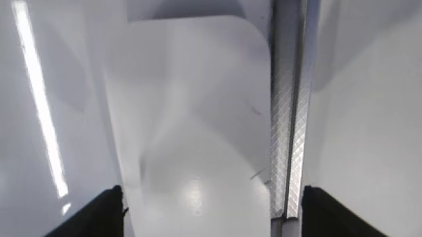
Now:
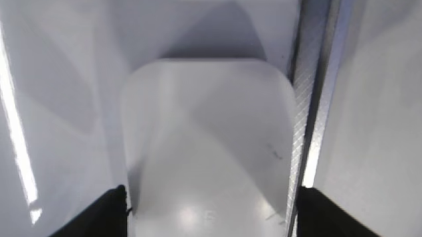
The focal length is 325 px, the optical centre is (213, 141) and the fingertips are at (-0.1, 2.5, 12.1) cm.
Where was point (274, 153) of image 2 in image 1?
[252, 109]
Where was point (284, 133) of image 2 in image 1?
[262, 91]
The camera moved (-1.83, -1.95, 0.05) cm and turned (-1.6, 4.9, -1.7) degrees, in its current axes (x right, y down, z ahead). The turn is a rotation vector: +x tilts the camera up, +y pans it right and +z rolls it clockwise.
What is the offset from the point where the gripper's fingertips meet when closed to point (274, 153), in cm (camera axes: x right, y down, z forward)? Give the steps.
Match in image 1: (252, 109)
Lens distortion: small
Corrected for the turn = (252, 109) rotated by (1.6, -4.9, 1.7) degrees = (225, 101)
Disparity in y = 101 - 153 = -52 px
Pixels from centre = 101 - 141 = -40 px
Depth = (focal length * move down - pixels from centre * move ahead) / disparity = (325 * (-1.95) - (-40) * 0.05) / (-52) = (-633.75 - (-2)) / (-52) = -631.75 / (-52) = 12.1 cm
Right of the camera = (x - centre x) * depth / focal length = (274 - 213) * 12.1 / 325 = 2.3 cm
Down from the camera = (y - centre y) * depth / focal length = (153 - 141) * 12.1 / 325 = 0.4 cm
From the fingertips = (right, down, depth) - fingertips = (2.3, 0.4, 12.1) - (-0.1, 2.5, 12.1) = (2.4, -2.1, 0.0) cm
Between the fingers? no
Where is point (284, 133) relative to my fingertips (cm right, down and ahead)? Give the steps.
Match in image 1: (262, 91)
Lens distortion: small
Corrected for the turn = (262, 91) rotated by (1.6, -4.9, 1.7) degrees = (236, 83)
Disparity in y = 83 - 133 = -50 px
Pixels from centre = 83 - 141 = -58 px
Depth = (focal length * move down - pixels from centre * move ahead) / disparity = (325 * (-1.95) - (-58) * 0.05) / (-50) = (-633.75 - (-2.9)) / (-50) = -630.85 / (-50) = 12.6 cm
Right of the camera = (x - centre x) * depth / focal length = (284 - 213) * 12.6 / 325 = 2.8 cm
Down from the camera = (y - centre y) * depth / focal length = (133 - 141) * 12.6 / 325 = -0.3 cm
From the fingertips = (right, down, depth) - fingertips = (2.8, -0.3, 12.6) - (-0.1, 2.5, 12.1) = (2.9, -2.8, 0.5) cm
Between the fingers? no
